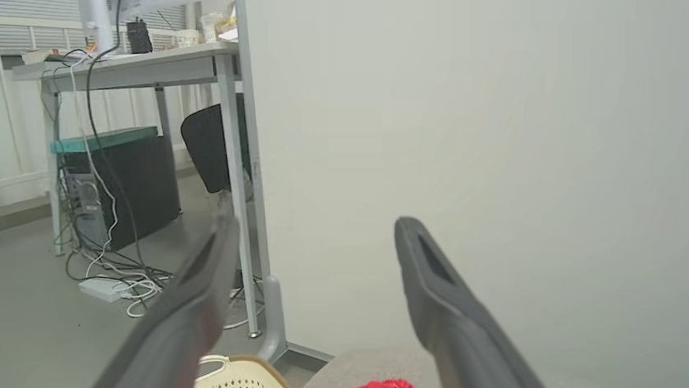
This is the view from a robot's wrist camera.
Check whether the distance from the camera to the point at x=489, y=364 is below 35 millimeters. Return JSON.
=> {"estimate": false}
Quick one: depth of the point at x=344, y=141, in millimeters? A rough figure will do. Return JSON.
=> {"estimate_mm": 748}
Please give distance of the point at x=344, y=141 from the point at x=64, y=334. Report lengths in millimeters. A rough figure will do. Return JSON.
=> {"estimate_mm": 1072}
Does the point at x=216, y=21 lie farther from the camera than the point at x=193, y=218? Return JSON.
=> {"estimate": false}
